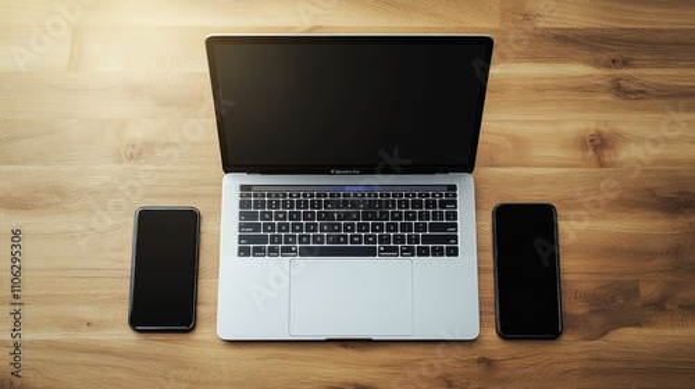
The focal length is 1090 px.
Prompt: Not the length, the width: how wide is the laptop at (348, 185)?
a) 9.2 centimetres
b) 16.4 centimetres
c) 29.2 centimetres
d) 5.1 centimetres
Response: c

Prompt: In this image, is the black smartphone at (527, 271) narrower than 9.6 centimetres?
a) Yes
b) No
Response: a

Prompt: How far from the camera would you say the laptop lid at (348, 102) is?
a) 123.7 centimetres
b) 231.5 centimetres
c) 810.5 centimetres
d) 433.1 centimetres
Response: a

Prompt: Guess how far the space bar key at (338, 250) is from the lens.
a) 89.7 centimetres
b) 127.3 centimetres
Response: b

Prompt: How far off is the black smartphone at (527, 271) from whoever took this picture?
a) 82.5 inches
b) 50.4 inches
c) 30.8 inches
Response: b

